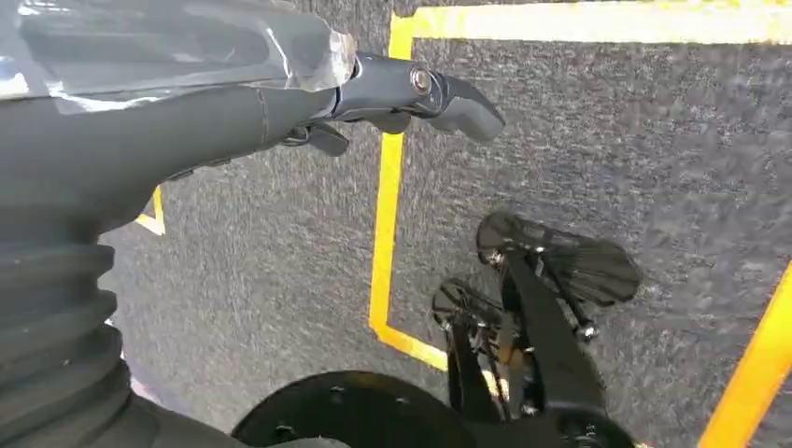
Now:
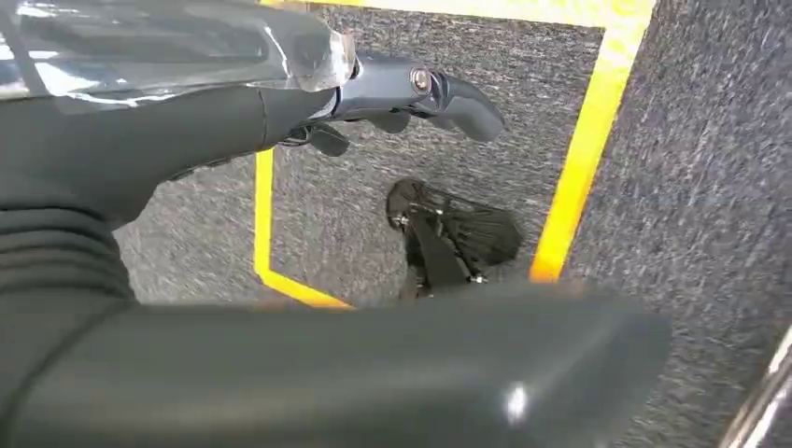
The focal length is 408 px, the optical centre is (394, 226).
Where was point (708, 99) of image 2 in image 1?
out of view
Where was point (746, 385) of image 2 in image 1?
out of view
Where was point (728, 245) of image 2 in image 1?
out of view
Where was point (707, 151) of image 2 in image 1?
out of view
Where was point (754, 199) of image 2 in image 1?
out of view
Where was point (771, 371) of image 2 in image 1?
out of view
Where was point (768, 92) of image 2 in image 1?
out of view
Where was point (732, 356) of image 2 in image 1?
out of view
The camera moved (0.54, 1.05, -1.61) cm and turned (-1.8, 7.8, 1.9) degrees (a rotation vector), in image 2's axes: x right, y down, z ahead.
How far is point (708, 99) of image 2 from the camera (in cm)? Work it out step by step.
Match in image 1: out of view, so can't triangulate
Depth ≈ 29.4 cm
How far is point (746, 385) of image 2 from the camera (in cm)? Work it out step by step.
Match in image 1: out of view, so can't triangulate
Depth ≈ 32.8 cm
